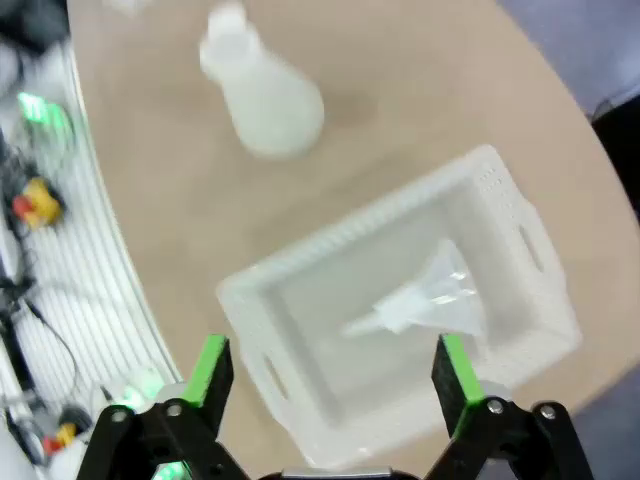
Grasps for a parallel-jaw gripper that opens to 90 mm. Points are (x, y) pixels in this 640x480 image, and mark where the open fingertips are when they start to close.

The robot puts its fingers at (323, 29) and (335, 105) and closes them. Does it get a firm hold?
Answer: No

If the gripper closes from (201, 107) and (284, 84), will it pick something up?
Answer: No

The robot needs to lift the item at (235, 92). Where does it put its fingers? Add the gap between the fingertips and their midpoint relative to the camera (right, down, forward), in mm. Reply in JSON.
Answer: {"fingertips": [[205, 87], [286, 62]], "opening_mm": 72, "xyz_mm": [-64, -140, 269]}

